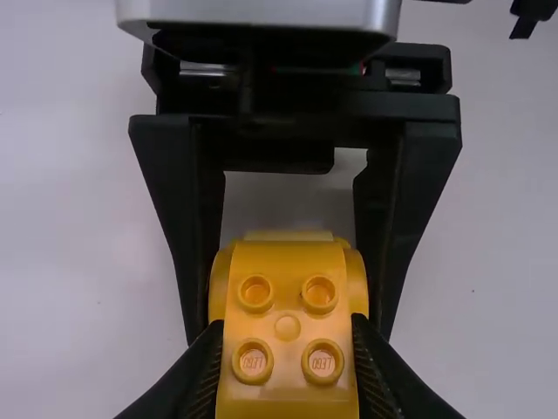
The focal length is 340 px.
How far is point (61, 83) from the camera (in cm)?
22.5
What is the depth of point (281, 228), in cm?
16.3
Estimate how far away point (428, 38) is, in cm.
25.0
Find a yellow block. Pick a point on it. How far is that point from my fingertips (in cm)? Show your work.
Where the fingertips would meet: pixel (288, 336), depth: about 9.5 cm
Yellow block: pixel (285, 291), depth: about 9.0 cm
Forward = object depth - fingertip depth = 9.0 - 9.5 = -0.5 cm
Right of the fingertips: about -0.1 cm
Down from the fingertips: about -1.4 cm
Total distance = sqrt(forward^2 + right^2 + down^2) = sqrt((-0.5)^2 + (-0.1)^2 + (-1.4)^2) = 1.5 cm
